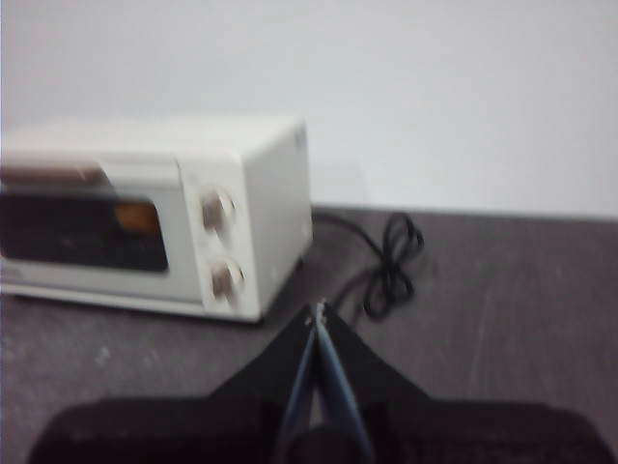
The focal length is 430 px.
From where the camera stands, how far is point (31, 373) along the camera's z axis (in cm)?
42.5

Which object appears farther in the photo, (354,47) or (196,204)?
(354,47)

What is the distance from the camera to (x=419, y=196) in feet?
2.52

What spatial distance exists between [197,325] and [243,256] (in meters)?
0.12

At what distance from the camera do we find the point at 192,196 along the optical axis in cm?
39.8

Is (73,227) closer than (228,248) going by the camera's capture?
No

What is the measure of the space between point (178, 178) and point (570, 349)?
15.96 inches

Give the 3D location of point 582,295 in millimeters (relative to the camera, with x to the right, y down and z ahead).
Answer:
(308, 75, 506)

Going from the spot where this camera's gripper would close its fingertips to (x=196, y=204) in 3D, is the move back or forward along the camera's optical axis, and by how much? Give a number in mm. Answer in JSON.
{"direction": "forward", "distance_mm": 267}

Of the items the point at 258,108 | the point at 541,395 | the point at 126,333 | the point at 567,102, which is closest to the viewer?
the point at 541,395

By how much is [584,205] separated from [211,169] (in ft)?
2.03

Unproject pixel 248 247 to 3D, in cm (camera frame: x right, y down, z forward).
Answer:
(-6.5, 1.6, 41.2)

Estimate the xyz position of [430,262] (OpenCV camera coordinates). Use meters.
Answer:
(0.155, 0.044, 0.596)

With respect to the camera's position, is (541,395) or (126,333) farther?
(126,333)

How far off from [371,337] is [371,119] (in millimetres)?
412

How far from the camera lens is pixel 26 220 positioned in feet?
1.53

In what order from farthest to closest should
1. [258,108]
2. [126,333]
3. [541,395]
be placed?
[258,108] → [126,333] → [541,395]

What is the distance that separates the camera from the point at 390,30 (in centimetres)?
67.1

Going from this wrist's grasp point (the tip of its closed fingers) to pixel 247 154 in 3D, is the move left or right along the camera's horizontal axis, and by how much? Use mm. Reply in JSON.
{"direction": "left", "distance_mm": 61}

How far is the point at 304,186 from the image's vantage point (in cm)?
56.1

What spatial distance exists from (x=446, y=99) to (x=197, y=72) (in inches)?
16.89

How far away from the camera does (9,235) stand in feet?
1.59

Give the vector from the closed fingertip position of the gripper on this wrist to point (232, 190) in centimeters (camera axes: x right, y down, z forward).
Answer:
(-7.5, -6.1, 25.5)

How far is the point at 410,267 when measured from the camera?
0.59 m

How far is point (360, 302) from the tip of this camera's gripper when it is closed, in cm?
38.9

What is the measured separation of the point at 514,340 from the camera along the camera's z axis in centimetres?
43.8

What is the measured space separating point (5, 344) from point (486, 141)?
70.4 centimetres
